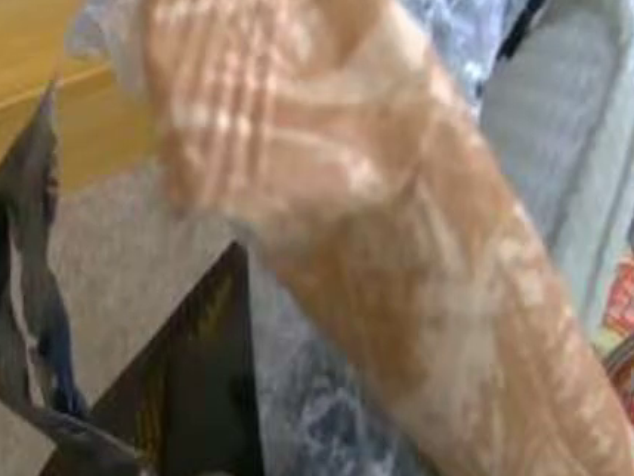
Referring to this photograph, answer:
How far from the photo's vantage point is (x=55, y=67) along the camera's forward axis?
0.470m

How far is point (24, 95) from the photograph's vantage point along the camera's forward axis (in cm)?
44.6

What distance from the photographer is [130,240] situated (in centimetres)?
54.3

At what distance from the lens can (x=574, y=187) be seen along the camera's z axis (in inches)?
5.16

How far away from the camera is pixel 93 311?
1.619 feet

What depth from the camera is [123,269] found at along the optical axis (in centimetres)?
52.5

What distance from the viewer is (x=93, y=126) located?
0.519 m
